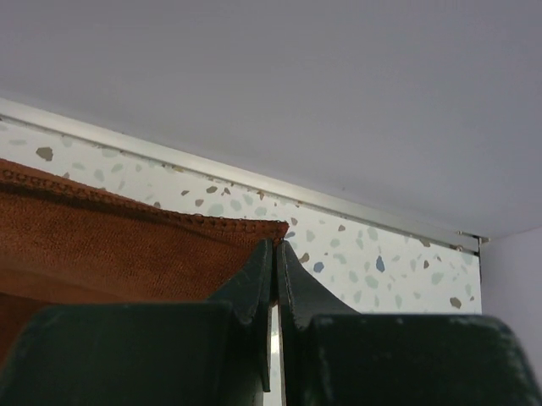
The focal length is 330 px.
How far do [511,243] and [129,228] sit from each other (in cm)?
54.2

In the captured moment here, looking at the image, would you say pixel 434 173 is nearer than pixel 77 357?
No

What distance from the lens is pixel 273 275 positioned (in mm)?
108

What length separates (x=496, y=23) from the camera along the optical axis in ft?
0.706

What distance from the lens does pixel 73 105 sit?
390 mm

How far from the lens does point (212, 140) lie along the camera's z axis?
0.408m

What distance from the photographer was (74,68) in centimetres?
32.9

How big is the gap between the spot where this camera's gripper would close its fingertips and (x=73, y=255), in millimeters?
100

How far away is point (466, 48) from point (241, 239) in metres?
0.212

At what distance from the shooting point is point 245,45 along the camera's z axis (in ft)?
0.880

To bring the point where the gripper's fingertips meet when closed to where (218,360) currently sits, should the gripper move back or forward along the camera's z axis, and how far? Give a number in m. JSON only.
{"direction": "back", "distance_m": 0.117}

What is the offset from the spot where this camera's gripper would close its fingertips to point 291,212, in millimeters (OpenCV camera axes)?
(19, -12, 282)

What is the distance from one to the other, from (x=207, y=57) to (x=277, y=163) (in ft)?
0.559

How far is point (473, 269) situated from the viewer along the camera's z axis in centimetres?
48.6

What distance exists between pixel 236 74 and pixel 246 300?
0.867ft

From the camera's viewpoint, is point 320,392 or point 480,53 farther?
point 480,53

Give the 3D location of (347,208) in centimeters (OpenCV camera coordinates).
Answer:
(9.6, 0.0, 45.8)

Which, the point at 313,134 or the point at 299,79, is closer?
the point at 299,79

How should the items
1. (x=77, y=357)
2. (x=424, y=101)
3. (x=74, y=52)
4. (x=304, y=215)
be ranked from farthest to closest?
(x=304, y=215)
(x=74, y=52)
(x=424, y=101)
(x=77, y=357)

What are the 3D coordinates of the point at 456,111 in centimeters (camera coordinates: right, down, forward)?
(15.9, -8.6, 29.2)

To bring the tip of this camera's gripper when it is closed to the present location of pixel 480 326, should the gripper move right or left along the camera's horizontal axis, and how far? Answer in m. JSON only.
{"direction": "right", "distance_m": 0.021}

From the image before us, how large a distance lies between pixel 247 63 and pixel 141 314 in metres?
0.287

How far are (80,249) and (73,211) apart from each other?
0.020 metres

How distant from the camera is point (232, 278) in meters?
0.098

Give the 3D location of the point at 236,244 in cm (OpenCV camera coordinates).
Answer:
(-2.0, 1.8, 16.7)

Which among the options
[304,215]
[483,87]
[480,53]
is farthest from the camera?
[304,215]

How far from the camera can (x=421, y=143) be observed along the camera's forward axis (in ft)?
1.125
